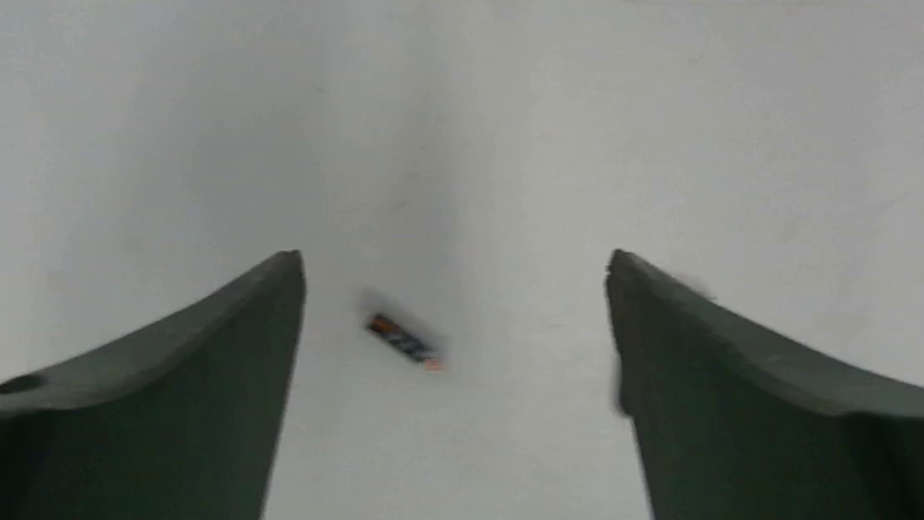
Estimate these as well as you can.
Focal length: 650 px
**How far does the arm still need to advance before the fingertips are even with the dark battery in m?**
~0.049 meters

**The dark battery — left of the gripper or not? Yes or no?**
Yes

